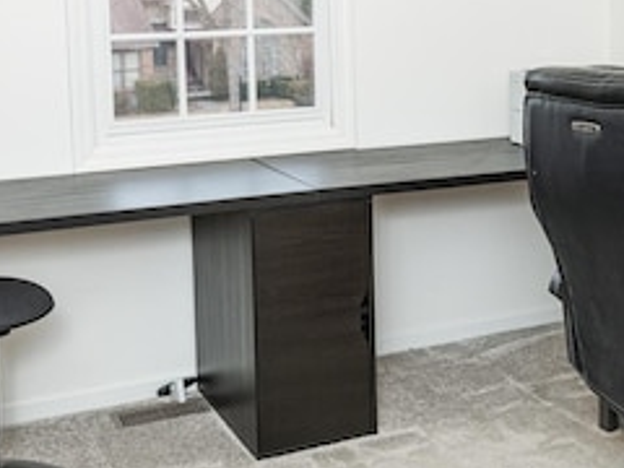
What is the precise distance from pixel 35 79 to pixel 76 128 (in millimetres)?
183

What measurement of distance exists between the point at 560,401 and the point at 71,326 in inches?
58.5

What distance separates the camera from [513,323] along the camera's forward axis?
14.6 feet

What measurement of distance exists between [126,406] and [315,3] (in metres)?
1.39

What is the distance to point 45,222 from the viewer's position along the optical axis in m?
3.04

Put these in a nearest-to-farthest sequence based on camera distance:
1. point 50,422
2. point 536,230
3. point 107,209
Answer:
point 107,209, point 50,422, point 536,230

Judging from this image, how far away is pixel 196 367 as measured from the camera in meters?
3.95

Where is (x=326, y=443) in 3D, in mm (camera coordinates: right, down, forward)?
(43, 580, 3439)

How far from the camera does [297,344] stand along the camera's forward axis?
337 centimetres

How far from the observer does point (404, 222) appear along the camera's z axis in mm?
4208

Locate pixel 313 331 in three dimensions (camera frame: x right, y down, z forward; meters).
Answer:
(0.01, 0.27, 3.38)

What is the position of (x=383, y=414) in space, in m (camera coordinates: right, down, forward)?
(0.21, 0.53, 3.65)

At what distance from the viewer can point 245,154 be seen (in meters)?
3.90

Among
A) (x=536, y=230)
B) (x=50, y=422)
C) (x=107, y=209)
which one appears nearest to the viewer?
(x=107, y=209)

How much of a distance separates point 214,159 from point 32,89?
581mm

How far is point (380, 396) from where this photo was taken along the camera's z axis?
3800mm

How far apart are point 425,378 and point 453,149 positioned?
75 cm

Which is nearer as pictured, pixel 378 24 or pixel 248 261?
pixel 248 261

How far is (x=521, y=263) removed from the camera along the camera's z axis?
4.42 m

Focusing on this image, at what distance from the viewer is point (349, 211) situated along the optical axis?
3.35 m

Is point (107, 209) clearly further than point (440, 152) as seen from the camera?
No

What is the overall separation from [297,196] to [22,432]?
1106 millimetres
